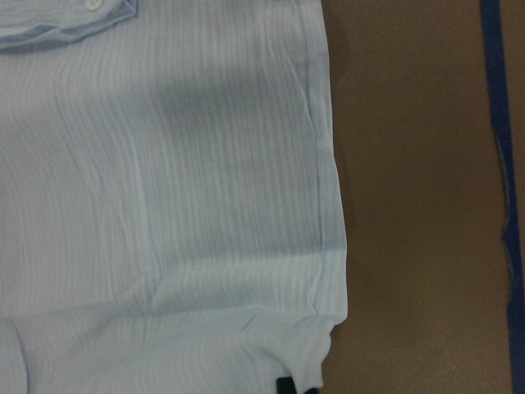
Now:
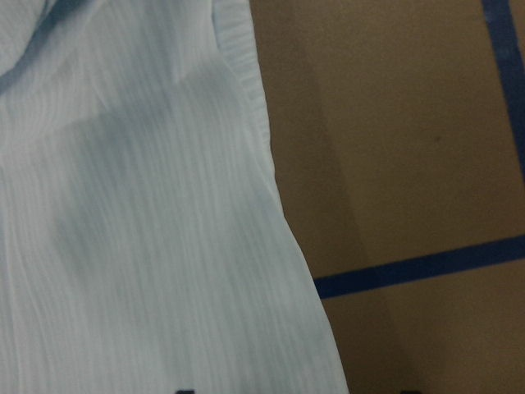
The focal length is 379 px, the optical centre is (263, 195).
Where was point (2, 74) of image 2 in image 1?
out of view
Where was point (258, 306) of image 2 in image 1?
out of view
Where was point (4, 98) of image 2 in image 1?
out of view
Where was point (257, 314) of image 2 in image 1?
out of view
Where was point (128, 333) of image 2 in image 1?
out of view
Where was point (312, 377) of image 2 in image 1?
out of view
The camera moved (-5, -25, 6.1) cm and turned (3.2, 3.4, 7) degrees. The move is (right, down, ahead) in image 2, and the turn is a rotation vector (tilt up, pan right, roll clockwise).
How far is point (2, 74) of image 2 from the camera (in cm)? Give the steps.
Same point in image 1: out of view, so can't triangulate
Depth by eye ≈ 18.6 cm
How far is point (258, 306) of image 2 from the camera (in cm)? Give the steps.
Same point in image 1: out of view, so can't triangulate
Depth by eye ≈ 16.4 cm
